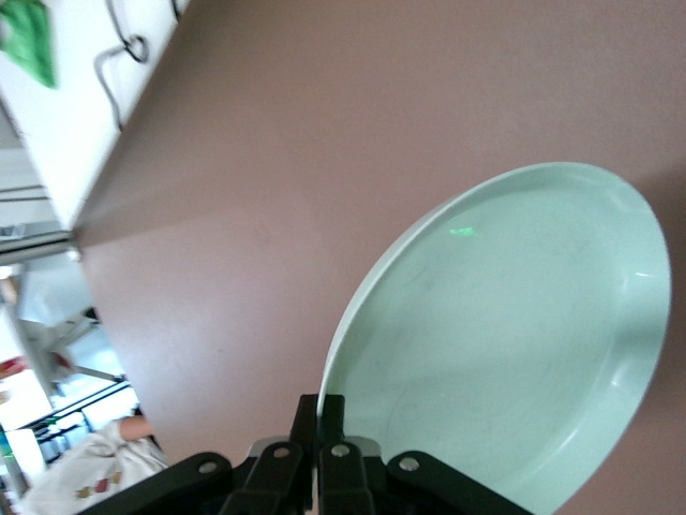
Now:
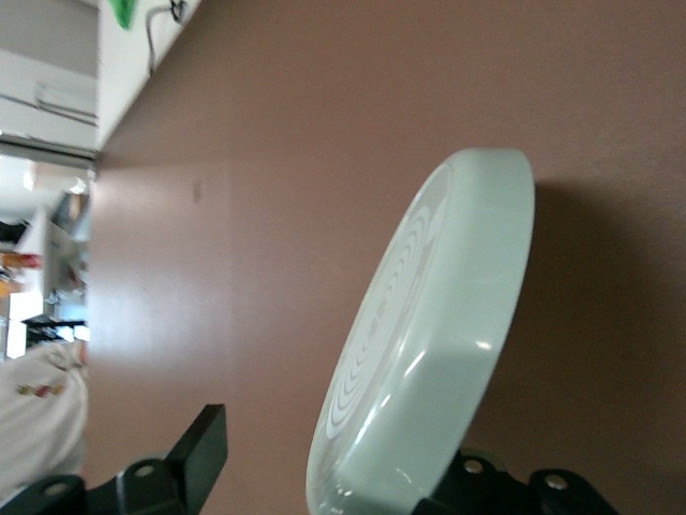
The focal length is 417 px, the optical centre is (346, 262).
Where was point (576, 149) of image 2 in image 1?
out of view
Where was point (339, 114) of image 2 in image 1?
[459, 106]
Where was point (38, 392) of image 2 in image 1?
[97, 488]
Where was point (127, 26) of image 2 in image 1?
[52, 83]
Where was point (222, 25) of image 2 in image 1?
[223, 50]
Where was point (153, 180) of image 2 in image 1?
[181, 238]
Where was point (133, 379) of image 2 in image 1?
[240, 438]
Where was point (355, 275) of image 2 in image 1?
hidden
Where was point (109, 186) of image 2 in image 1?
[109, 260]
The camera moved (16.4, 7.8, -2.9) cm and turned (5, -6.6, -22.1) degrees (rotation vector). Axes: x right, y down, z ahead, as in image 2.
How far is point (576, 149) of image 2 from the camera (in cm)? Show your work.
Match in image 1: out of view, so can't triangulate
Estimated depth ≈ 20.1 cm
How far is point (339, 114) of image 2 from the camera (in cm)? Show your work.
Match in image 1: (459, 106)
Lens distortion: small
With the camera's turn undone = (459, 106) rotated by (-5, 6.6, 22.1) degrees = (553, 203)
Shift in x = 553 - 339 = 214 px
Pixels from centre = 553 - 346 = 207 px
Depth = (focal length · move right - pixels from centre · move ahead) / shift = (417 · 16.4 - 207 · (-2.9)) / 214 = (6838.8 - (-600.3)) / 214 = 7439.1 / 214 = 34.8 cm
